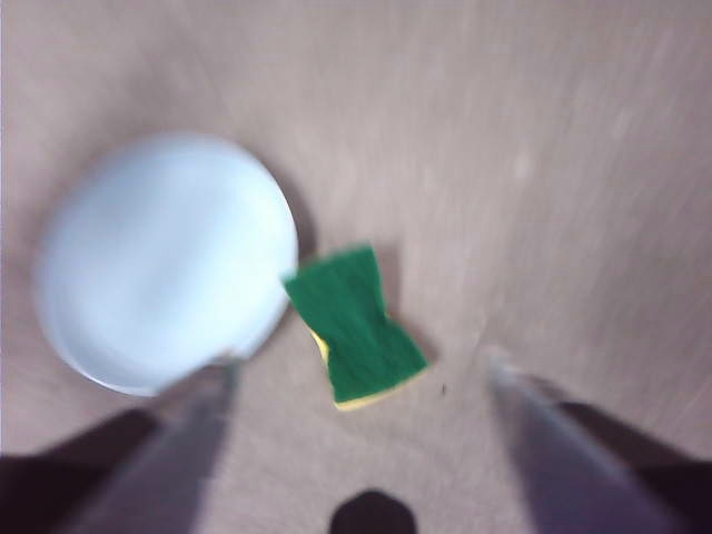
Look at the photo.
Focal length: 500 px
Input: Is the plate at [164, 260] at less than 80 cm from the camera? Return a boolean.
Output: true
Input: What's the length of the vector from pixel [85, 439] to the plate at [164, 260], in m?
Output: 0.334
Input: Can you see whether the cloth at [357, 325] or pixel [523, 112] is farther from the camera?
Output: pixel [523, 112]
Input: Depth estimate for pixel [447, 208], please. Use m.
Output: 0.394
